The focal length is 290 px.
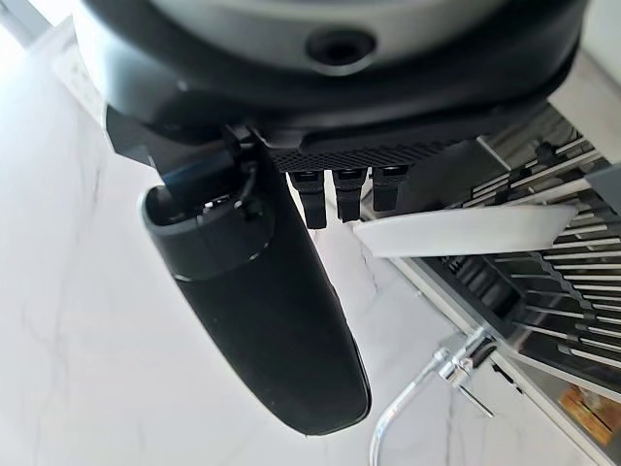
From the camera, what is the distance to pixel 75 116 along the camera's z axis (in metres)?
0.592

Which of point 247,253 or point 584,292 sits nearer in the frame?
point 247,253

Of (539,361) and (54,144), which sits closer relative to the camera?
(539,361)

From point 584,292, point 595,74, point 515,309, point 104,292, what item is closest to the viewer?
point 595,74

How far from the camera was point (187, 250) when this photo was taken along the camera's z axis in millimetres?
61

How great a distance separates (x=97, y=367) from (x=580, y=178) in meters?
0.698

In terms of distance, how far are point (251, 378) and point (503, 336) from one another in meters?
0.461

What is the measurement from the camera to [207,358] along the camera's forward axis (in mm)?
527

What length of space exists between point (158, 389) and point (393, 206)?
1.821ft

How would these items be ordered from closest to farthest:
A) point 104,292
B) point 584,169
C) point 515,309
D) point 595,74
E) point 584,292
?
1. point 595,74
2. point 584,169
3. point 584,292
4. point 515,309
5. point 104,292

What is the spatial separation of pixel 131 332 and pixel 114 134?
22.98 inches

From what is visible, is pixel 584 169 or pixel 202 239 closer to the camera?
pixel 202 239

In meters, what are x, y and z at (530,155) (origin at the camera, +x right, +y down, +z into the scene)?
(0.166, -0.066, 0.220)

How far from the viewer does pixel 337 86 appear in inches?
1.91

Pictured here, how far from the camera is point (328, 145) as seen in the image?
65 mm

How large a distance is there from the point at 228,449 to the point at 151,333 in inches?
9.67

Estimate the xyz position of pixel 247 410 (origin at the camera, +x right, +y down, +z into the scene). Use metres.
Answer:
(-0.113, 0.300, 0.523)

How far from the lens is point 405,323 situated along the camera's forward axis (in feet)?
1.816

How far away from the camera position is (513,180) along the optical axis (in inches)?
9.79

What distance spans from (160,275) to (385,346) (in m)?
0.446

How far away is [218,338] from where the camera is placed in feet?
0.235

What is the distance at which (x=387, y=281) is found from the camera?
561mm

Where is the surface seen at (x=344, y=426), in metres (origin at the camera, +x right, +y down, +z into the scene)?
(0.011, 0.059, 0.094)
